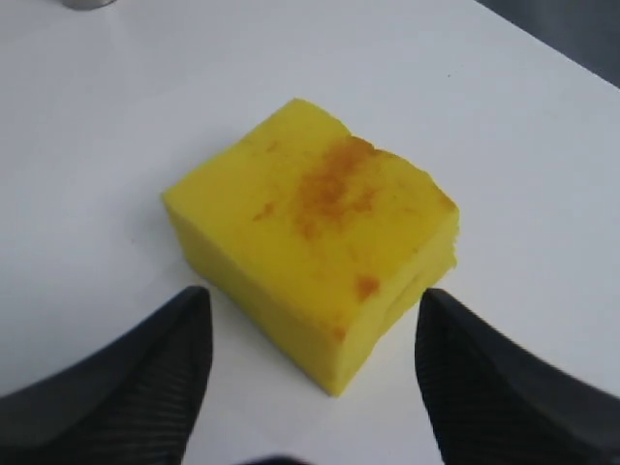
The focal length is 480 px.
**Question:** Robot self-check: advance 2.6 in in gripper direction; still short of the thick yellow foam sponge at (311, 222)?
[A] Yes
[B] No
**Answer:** A

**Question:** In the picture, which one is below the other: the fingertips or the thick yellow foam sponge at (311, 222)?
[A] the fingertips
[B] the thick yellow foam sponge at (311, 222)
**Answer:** A

